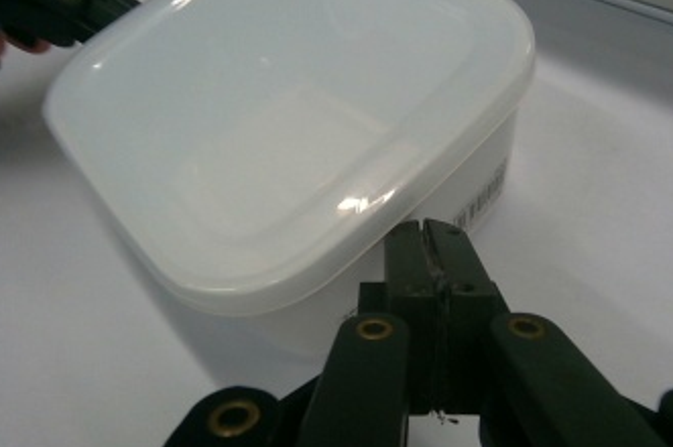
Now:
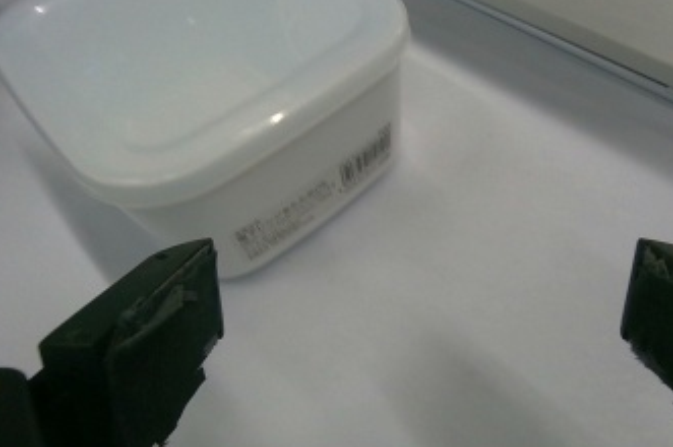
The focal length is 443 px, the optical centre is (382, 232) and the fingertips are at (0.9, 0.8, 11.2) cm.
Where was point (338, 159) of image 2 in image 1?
[454, 211]
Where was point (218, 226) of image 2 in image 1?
[327, 313]
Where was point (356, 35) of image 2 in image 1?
[475, 62]
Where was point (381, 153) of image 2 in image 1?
[493, 193]
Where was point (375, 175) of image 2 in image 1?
[484, 217]
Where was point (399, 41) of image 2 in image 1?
[529, 64]
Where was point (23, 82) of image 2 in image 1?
[88, 156]
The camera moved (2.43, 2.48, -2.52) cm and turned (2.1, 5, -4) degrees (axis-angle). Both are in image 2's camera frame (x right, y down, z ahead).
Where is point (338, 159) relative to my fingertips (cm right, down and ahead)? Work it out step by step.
Match in image 1: (454, 211)
Lens distortion: small
Corrected for the turn = (454, 211) rotated by (-2.1, -5, 4) degrees = (415, 231)
Parallax in x = 415 - 338 = 77 px
Pixels from centre = 415 - 382 = 33 px
Depth = (focal length * move right - pixels from centre * move ahead) / parallax = (443 * 2.43 - 33 * (-2.52)) / 77 = (1076.49 - (-83.16)) / 77 = 1159.65 / 77 = 15.1 cm
Right of the camera = (x - centre x) * depth / focal length = (338 - 382) * 15.1 / 443 = -1.5 cm
Down from the camera = (y - centre y) * depth / focal length = (159 - 232) * 15.1 / 443 = -2.5 cm
From the fingertips = (right, down, depth) - fingertips = (-1.5, -2.5, 15.1) - (0.9, 0.8, 11.2) = (-2.4, -3.3, 3.9) cm
Between the fingers? no
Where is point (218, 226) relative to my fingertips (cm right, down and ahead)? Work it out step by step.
Match in image 1: (327, 313)
Lens distortion: small
Corrected for the turn = (327, 313) rotated by (-2.1, -5, 4) degrees = (280, 326)
Parallax in y = 326 - 226 = 100 px
Pixels from centre = 326 - 232 = 94 px
Depth = (focal length * move down - pixels from centre * move ahead) / parallax = (443 * 2.48 - 94 * (-2.52)) / 100 = (1098.64 - (-236.88)) / 100 = 1335.52 / 100 = 13.4 cm
Right of the camera = (x - centre x) * depth / focal length = (218 - 382) * 13.4 / 443 = -5.0 cm
Down from the camera = (y - centre y) * depth / focal length = (226 - 232) * 13.4 / 443 = -0.2 cm
From the fingertips = (right, down, depth) - fingertips = (-5.0, -0.2, 13.4) - (0.9, 0.8, 11.2) = (-5.9, -1.0, 2.2) cm
Between the fingers? no
